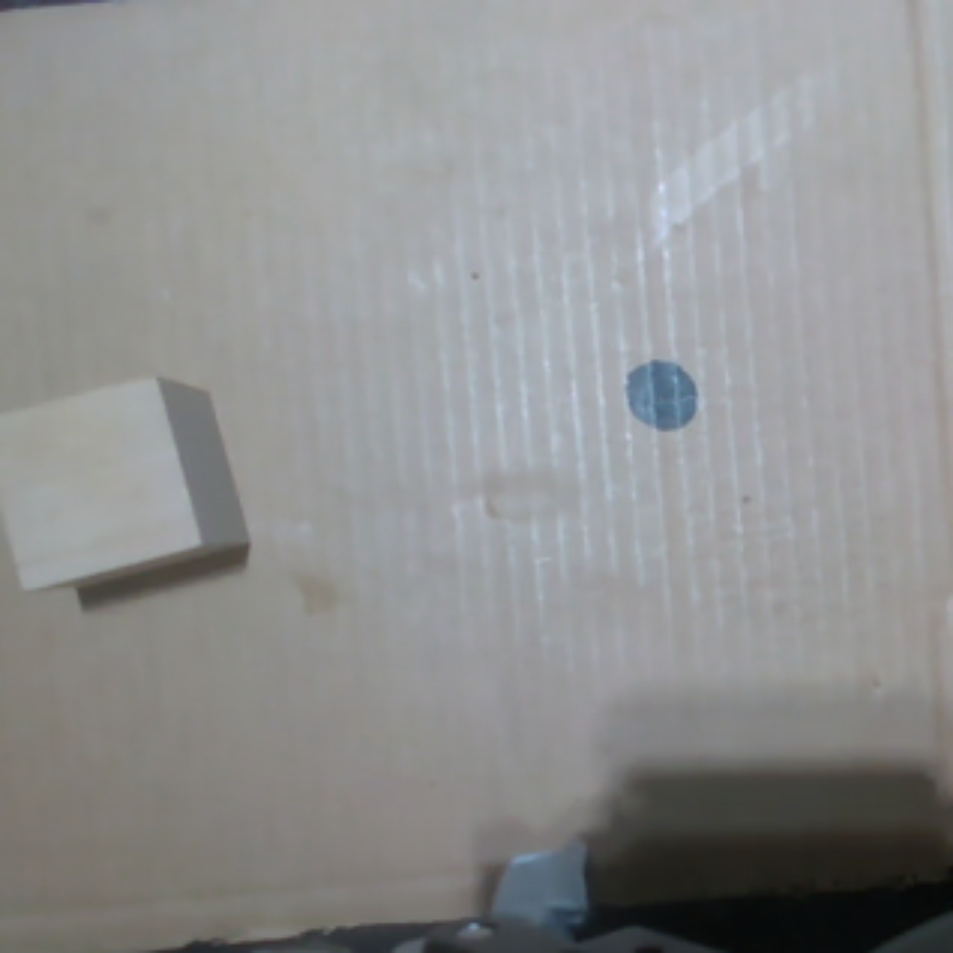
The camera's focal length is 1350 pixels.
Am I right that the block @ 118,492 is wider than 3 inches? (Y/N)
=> N
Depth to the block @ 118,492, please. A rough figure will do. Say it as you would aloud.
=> fourteen inches
